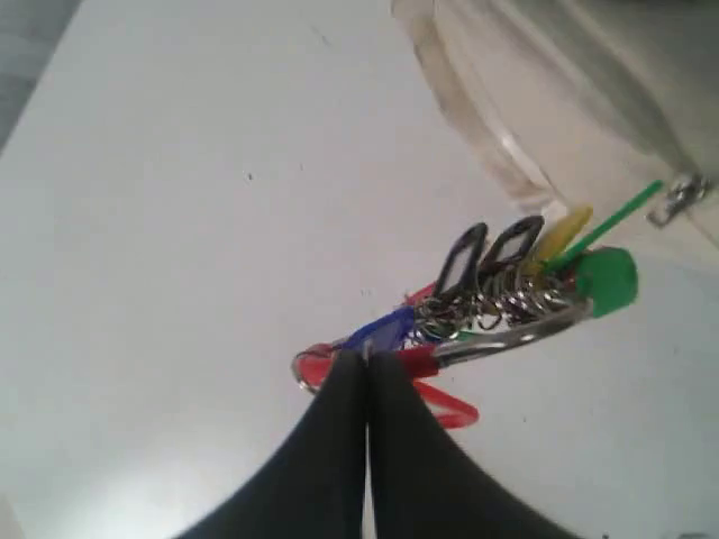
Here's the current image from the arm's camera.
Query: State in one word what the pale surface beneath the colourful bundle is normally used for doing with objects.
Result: Supporting
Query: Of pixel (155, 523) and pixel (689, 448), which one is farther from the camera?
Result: pixel (155, 523)
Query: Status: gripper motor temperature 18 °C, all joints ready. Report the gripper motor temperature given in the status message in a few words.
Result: 18 °C
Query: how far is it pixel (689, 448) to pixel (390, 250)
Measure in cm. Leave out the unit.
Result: 22.1
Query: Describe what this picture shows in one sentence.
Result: A dark gripper reaches toward a tangled bundle of small metal and colourful plastic items on a pale surface, with a light beige fabric-like item at the upper right.
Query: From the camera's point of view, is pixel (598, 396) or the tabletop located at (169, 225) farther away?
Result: tabletop located at (169, 225)
